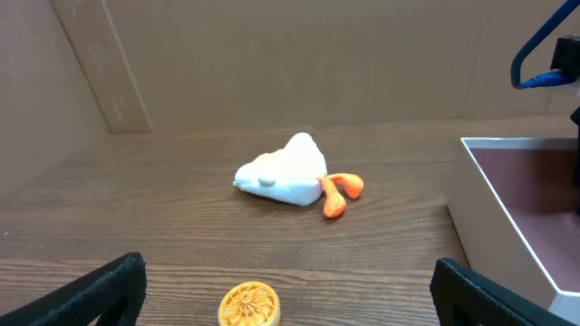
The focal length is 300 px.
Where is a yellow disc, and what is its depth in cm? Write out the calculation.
Location: (250, 302)
Edge pixels: (220, 303), (278, 303)
Size in the image = 278 − 220 = 58 px
Physical size ≈ 4.9 cm
Depth = focal length × physical size ÷ size in the image = 300 × 4.9 ÷ 58 = 25.3 cm
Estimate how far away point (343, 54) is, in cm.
53.9
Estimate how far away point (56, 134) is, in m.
0.567
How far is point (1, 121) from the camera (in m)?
0.480
